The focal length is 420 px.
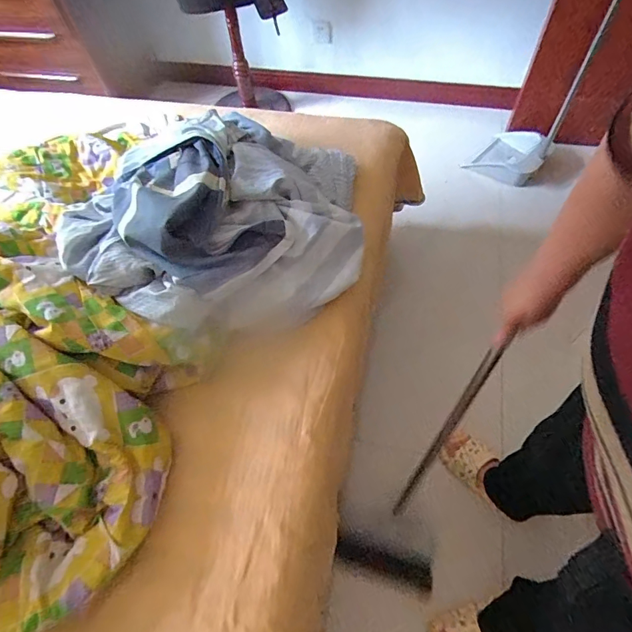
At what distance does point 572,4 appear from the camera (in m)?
1.24

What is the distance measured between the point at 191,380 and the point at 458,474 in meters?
0.75

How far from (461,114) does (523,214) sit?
503 mm

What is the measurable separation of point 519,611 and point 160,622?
2.575 feet

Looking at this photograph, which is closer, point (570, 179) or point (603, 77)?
point (603, 77)

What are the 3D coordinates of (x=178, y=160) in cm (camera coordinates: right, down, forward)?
(-25.0, -28.5, 75.3)

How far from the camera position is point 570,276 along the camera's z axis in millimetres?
534

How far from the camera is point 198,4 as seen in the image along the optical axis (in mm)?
1612

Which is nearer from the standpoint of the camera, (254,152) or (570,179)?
(254,152)

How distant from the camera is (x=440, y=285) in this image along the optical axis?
1676mm

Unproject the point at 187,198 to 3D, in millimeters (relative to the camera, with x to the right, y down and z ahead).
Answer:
(-210, -193, 682)

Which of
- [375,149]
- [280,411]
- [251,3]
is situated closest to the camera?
[280,411]

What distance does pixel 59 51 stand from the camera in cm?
183.8

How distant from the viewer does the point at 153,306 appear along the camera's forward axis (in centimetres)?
68.2

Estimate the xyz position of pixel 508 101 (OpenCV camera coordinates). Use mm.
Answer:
(784, -879, 1667)

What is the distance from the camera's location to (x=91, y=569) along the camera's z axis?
584 mm

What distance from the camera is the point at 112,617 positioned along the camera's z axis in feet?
1.95

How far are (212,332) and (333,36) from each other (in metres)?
1.67

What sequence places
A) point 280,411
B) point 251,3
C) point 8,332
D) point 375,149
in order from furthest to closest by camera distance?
point 251,3 > point 375,149 > point 280,411 > point 8,332

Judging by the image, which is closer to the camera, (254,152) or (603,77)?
(254,152)

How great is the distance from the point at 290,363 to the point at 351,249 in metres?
0.24

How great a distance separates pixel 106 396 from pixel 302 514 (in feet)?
1.16

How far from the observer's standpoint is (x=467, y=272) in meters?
1.69
